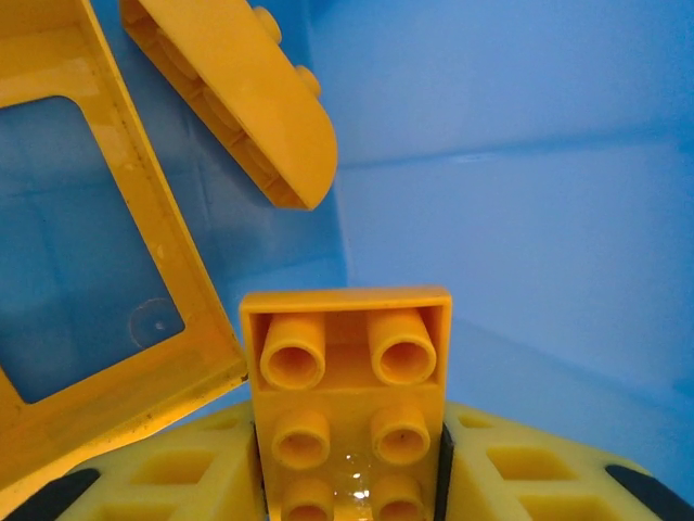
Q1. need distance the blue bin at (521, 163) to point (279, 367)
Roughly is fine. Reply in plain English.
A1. Measured point to point, the blue bin at (521, 163) and point (279, 367) are 151 mm apart.

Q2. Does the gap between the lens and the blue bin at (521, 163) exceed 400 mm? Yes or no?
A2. No.

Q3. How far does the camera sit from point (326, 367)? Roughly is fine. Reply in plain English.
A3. Point (326, 367) lies at roughly 75 mm from the camera.

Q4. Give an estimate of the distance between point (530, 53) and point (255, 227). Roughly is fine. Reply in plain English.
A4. A straight line from point (530, 53) to point (255, 227) would be 133 mm long.

